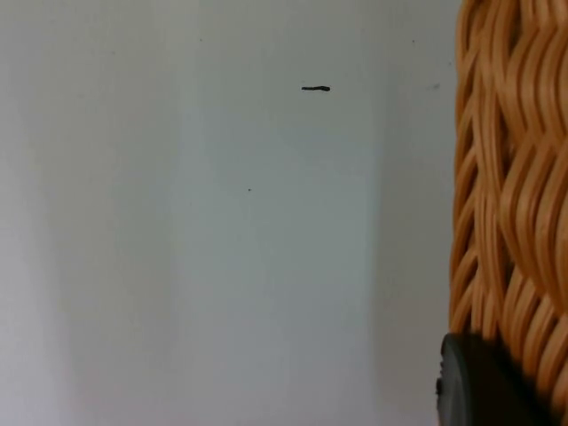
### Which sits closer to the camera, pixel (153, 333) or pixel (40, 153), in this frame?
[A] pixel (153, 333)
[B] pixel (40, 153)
[B] pixel (40, 153)

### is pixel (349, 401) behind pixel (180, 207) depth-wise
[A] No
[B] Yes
[B] Yes

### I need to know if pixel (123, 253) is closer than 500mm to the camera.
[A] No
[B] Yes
[B] Yes

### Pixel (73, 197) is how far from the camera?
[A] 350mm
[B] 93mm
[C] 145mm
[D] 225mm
[D] 225mm

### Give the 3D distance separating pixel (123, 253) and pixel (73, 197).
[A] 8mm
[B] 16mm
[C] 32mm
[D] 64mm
[C] 32mm

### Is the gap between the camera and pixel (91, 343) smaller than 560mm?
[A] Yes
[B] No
[A] Yes

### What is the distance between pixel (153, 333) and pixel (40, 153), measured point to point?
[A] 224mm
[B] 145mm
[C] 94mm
[C] 94mm

